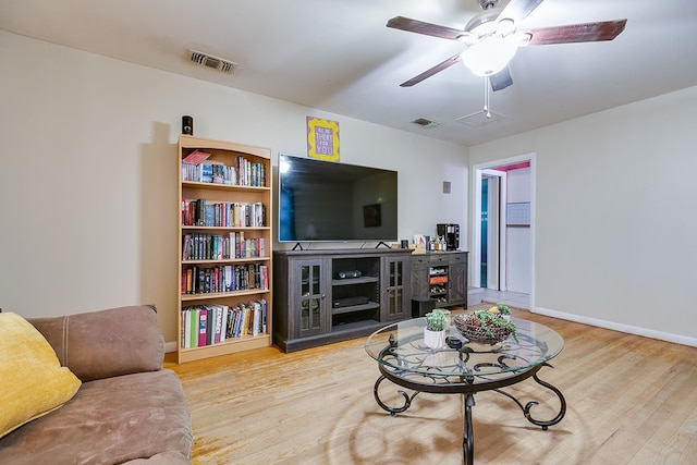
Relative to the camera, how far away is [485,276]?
19.6 ft

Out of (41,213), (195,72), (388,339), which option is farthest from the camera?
(195,72)

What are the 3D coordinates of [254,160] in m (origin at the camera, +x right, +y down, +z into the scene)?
(-0.94, -0.71, 3.10)

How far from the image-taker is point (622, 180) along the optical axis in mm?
3426

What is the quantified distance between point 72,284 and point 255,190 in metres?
1.61

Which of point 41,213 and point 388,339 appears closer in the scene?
point 388,339

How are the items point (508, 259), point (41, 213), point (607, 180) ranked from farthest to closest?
1. point (508, 259)
2. point (607, 180)
3. point (41, 213)

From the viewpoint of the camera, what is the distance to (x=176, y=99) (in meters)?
2.80

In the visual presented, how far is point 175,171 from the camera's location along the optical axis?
2807mm

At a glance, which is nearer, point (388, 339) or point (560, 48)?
point (388, 339)

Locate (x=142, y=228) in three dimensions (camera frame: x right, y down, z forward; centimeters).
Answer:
(-178, -4, 269)

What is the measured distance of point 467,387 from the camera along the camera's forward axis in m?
1.34

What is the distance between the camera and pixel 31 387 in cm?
101

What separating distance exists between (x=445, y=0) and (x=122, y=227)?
292 centimetres

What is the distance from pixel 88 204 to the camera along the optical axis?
2.49 m

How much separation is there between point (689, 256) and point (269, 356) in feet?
13.4

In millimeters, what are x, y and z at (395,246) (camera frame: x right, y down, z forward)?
(601, 180, 3955)

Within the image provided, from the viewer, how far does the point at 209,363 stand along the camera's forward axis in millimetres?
2564

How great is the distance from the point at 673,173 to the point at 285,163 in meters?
3.85

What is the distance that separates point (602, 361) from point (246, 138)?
3.77 meters

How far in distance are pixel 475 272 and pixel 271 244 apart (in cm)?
345

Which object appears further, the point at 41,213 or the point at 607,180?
the point at 607,180

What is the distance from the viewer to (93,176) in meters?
2.51
